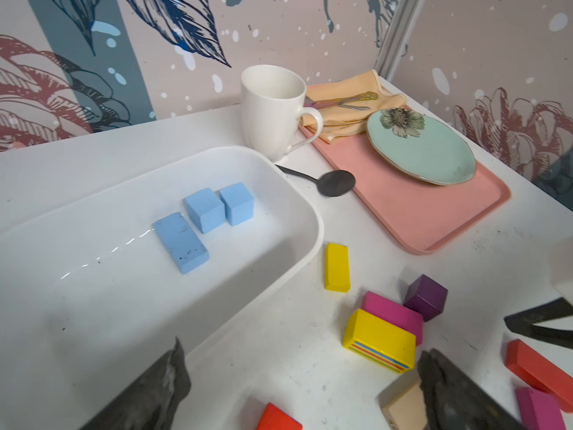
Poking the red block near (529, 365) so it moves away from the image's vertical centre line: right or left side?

left

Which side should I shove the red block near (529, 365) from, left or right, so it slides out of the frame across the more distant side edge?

right

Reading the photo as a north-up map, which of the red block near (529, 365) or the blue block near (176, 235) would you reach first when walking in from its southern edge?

the red block

